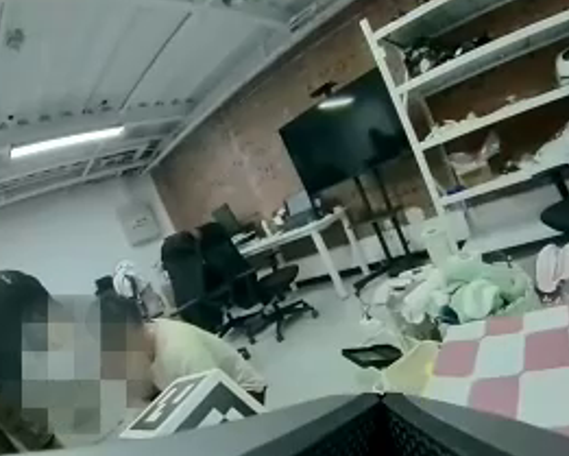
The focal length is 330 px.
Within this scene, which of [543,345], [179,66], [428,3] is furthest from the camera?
[179,66]

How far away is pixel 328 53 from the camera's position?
2950 millimetres

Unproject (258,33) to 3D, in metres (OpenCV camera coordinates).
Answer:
(-0.369, -2.074, 3.383)

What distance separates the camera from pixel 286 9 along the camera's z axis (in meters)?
3.067

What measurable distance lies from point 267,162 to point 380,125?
1.706 m

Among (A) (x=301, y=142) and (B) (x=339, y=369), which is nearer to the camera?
(B) (x=339, y=369)

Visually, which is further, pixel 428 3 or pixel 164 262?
pixel 164 262

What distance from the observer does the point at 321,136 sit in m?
2.798

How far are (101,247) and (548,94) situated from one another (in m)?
5.698

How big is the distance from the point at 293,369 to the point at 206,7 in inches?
105.96

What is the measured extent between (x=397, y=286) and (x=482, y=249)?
0.695 meters

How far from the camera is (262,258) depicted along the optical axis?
4.212 meters

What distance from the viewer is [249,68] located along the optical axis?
353.9 centimetres

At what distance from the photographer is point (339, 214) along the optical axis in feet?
10.268

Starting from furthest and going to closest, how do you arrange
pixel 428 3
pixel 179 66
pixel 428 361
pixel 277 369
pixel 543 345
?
pixel 179 66
pixel 277 369
pixel 428 3
pixel 428 361
pixel 543 345

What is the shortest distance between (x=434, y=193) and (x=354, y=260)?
153.3cm

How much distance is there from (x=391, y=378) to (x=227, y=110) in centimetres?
366.9

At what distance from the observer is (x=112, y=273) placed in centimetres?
503.9

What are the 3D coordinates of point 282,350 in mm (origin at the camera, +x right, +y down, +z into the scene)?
(-44, 933, 2495)

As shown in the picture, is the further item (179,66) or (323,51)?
(179,66)

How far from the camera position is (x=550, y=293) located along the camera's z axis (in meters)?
0.960

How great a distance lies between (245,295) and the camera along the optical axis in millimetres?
2790

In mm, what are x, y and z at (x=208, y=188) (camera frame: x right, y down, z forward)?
(-1067, -541, 4736)
